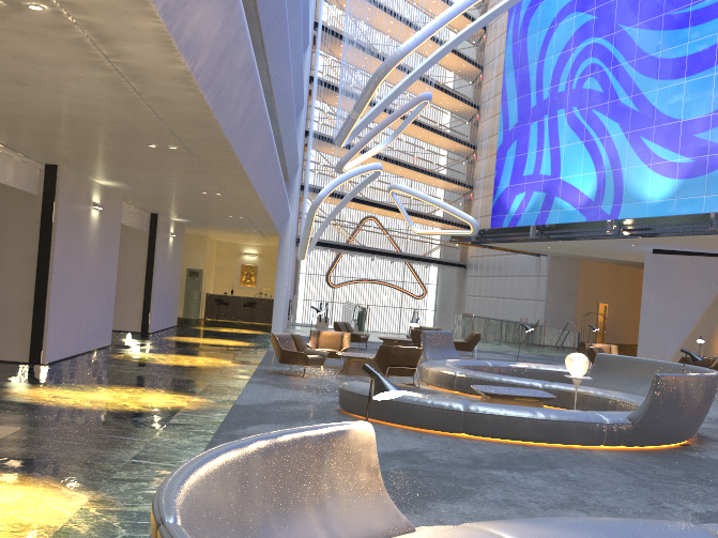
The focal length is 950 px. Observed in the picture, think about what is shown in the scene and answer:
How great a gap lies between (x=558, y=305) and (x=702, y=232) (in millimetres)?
19192

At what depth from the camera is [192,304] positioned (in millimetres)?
38843

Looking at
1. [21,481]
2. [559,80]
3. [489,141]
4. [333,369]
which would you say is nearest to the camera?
[21,481]

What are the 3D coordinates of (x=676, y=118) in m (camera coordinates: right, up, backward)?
(10.40, 4.93, -31.23)

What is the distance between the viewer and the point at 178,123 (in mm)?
10929

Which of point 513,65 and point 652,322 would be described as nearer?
point 652,322

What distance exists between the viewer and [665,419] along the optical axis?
11930 millimetres

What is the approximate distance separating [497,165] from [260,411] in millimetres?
31699

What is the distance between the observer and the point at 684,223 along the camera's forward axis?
28078 millimetres

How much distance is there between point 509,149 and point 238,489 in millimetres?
38771

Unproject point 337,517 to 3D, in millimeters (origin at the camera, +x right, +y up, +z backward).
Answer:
(-109, -1268, -4819)

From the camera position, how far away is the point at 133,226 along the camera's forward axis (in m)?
25.0

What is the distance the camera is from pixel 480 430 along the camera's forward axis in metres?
11.6

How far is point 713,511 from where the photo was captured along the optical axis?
27.7 feet

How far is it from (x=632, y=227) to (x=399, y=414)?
2033 cm

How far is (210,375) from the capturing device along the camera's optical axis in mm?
16674

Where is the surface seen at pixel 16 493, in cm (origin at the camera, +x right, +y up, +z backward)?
(-255, -167, -700)

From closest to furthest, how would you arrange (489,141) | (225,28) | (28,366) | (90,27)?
(90,27)
(225,28)
(28,366)
(489,141)

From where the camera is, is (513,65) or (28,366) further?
(513,65)

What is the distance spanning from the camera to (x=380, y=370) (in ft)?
57.2

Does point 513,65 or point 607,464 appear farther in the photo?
point 513,65

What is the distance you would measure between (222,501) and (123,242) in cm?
2400

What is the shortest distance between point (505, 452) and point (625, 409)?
14.5 ft
